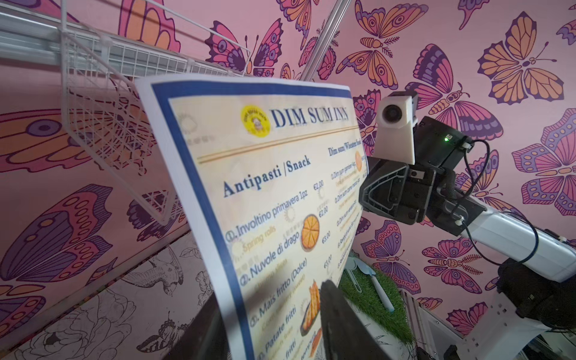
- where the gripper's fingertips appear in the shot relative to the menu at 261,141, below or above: below
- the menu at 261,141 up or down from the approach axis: up
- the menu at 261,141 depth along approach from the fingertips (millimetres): 22
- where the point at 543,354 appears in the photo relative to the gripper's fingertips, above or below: below
